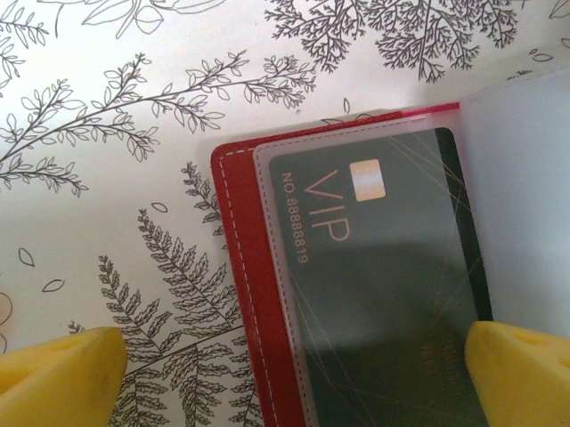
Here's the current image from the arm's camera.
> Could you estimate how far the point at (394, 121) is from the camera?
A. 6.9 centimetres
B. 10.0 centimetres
B
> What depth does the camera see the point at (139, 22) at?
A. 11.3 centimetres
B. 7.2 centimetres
A
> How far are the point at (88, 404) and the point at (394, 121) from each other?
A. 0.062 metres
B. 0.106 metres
B
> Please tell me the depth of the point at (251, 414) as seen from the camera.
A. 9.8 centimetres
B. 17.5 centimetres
A
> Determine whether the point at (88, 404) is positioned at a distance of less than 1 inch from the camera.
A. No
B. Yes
A
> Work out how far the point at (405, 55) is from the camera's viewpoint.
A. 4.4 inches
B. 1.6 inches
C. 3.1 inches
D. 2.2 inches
A
